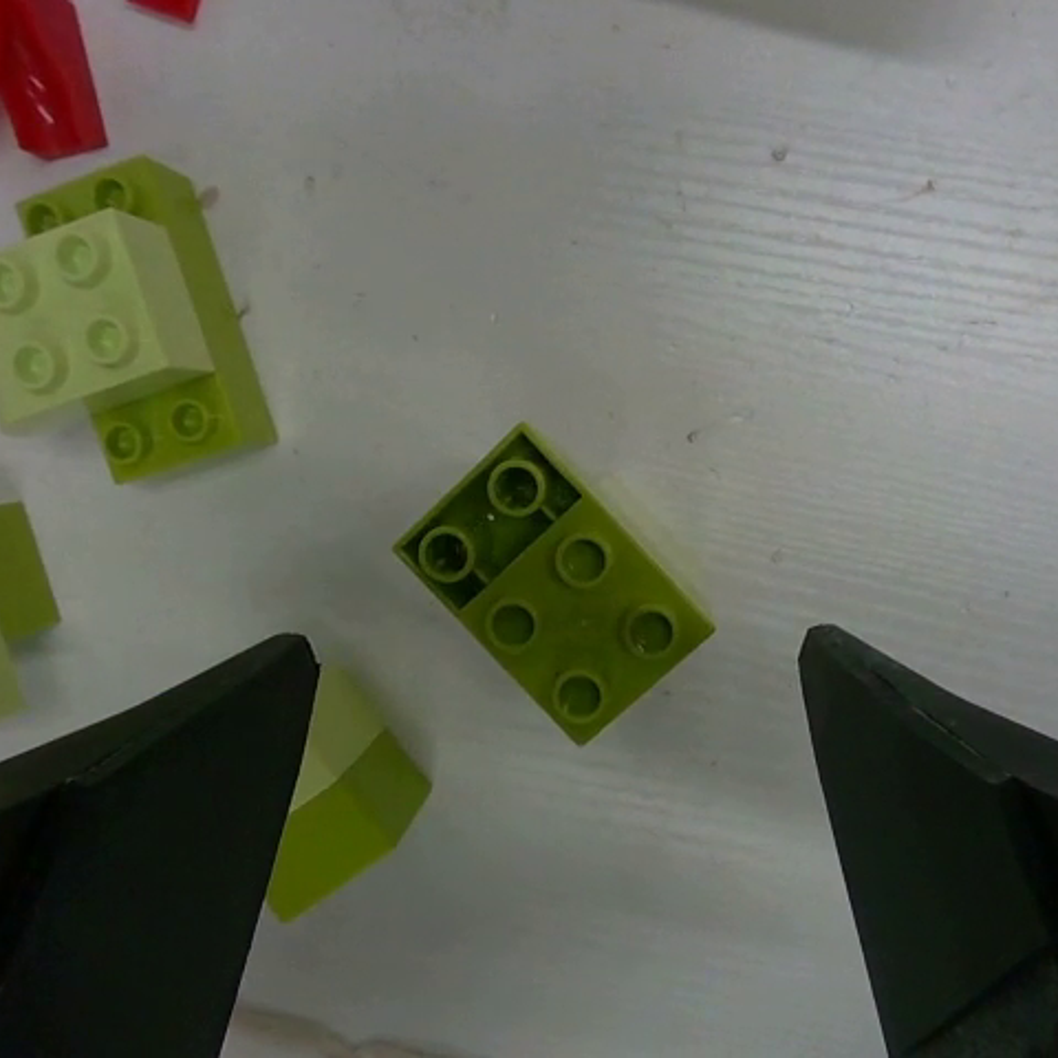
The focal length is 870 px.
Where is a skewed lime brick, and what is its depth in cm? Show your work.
Pixel: (583, 607)
Endpoints: (459, 485), (648, 689)
Apparent span = sqrt((648 - 459)**2 + (689 - 485)**2) = 278 px
True span ~ 4.7 cm
Depth = focal length * true span / apparent span = 870 * 4.7 / 278 = 14.7 cm
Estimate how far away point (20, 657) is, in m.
0.22
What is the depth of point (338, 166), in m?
0.20
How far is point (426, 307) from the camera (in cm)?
19.8
